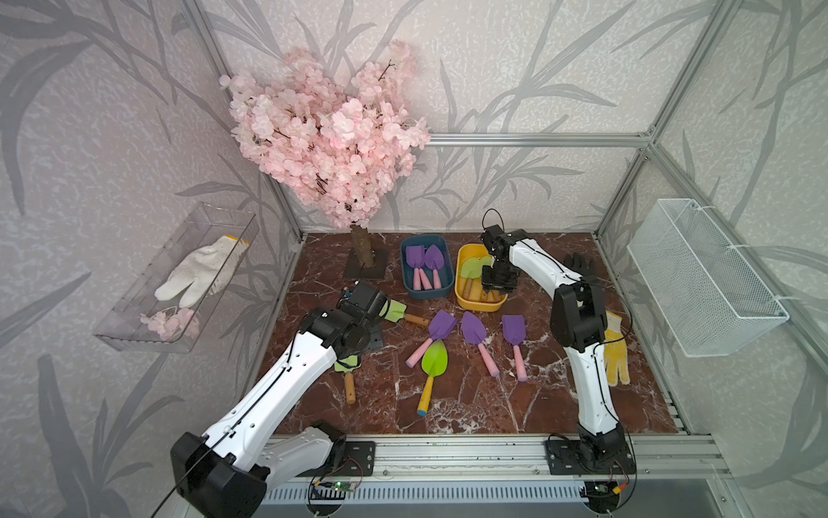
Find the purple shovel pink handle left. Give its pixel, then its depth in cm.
(415, 255), 113.4 cm
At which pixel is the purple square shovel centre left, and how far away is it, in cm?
(418, 264), 111.6 cm
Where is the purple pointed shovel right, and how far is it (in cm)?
(434, 257), 113.5 cm
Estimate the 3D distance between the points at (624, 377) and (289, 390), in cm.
85.6
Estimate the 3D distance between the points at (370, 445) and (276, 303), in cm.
58.8
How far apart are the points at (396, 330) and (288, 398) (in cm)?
53.3
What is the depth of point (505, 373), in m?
0.888
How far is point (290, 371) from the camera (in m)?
0.456
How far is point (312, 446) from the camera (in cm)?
58.7
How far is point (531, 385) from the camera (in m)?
0.869
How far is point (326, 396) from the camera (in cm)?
84.8
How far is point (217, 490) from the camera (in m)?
0.361
